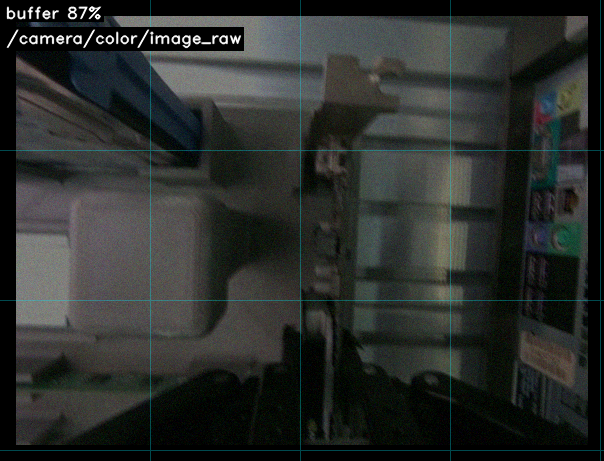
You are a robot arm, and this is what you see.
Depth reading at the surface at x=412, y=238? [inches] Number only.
8.4
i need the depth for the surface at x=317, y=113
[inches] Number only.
3.7
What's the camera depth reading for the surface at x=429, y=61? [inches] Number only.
8.2
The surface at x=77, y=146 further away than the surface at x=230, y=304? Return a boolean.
false
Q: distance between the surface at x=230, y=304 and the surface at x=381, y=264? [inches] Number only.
3.7
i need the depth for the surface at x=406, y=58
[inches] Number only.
8.2
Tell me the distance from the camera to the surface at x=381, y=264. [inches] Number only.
8.4
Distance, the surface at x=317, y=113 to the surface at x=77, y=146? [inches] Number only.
3.7
